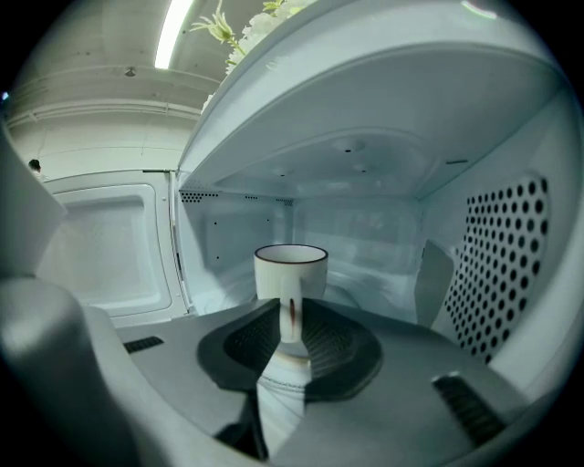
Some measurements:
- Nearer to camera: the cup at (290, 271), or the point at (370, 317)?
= point at (370, 317)
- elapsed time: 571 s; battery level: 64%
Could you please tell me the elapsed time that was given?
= 571 s
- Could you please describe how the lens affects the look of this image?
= Strong fisheye distortion, dark corners
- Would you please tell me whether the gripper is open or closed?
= The gripper appears to be closed around the mug's handle.
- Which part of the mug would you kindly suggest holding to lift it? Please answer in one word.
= Handle
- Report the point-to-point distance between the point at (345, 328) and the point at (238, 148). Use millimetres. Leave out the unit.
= 109
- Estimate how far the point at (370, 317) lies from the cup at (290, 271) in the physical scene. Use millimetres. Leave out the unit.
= 71
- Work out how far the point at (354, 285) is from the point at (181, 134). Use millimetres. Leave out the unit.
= 3418
